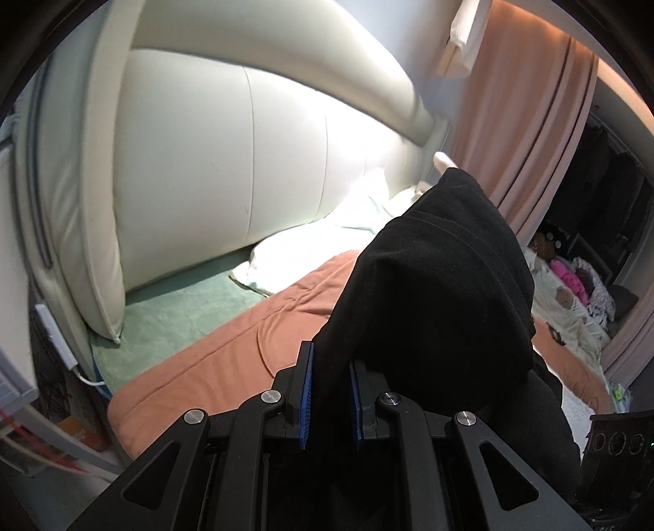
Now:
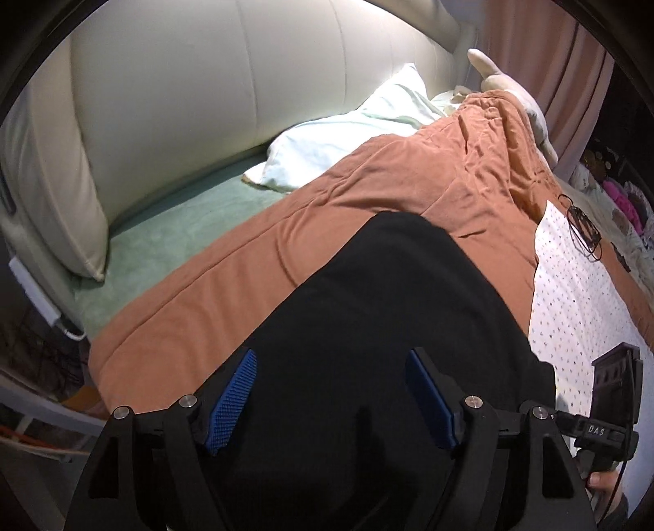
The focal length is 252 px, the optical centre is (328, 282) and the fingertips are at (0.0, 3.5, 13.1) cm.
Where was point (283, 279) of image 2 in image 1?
[262, 368]
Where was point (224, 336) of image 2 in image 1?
[224, 403]
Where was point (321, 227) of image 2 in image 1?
[289, 328]
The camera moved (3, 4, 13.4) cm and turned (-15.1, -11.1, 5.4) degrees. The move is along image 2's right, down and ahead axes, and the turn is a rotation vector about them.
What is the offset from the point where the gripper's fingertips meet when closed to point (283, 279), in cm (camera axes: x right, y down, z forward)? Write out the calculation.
Match in image 1: (262, 368)
Lens distortion: too large to triangulate
Depth ≈ 27.4 cm
Right of the camera = (x − centre x) × depth ÷ focal length = (283 − 328) × 27.4 ÷ 252 = -4.9 cm
Down from the camera = (y − centre y) × depth ÷ focal length = (279 − 282) × 27.4 ÷ 252 = -0.3 cm
From the fingertips = (right, down, depth) − fingertips = (-4.9, -0.3, 27.4) − (0.0, 3.5, 13.1) = (-4.9, -3.8, 14.3) cm
If I closed now, would that point be between the fingertips? no
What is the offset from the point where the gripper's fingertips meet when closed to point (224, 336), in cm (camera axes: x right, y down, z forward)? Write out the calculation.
Match in image 1: (224, 403)
Lens distortion: too large to triangulate
Depth ≈ 21.8 cm
Right of the camera ≈ -9.7 cm
Down from the camera ≈ 5.0 cm
From the fingertips = (right, down, depth) − fingertips = (-9.7, 5.0, 21.8) − (0.0, 3.5, 13.1) = (-9.7, 1.5, 8.7) cm
If I closed now, would that point be between the fingertips? no
